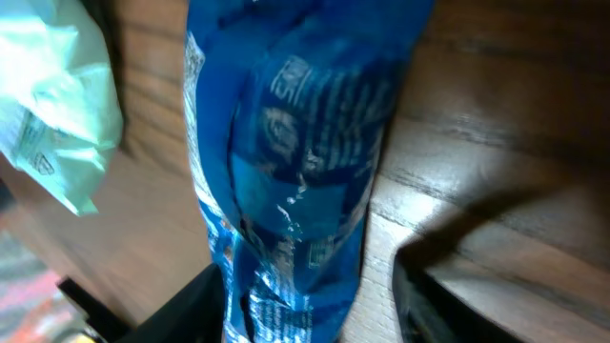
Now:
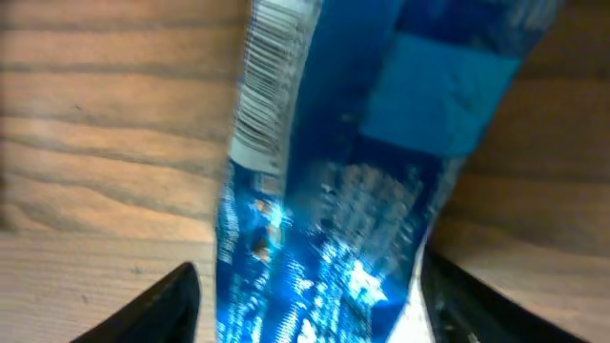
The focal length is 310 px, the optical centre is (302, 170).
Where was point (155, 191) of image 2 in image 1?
hidden
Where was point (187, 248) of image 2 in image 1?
hidden
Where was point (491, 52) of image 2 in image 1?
moved
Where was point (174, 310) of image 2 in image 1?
on the gripper
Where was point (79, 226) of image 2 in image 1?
[181, 172]
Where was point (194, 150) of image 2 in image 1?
hidden
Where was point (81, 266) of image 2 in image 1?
[181, 201]
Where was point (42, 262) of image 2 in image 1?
[153, 187]
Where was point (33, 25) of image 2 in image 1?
out of view
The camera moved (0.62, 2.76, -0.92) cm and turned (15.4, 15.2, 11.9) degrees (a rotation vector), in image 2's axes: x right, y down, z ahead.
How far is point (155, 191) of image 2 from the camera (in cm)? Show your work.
Match in image 1: hidden, so can't triangulate
Depth: about 10.8 cm
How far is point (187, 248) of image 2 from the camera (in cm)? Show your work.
Match in image 1: hidden, so can't triangulate
Depth: about 11.5 cm
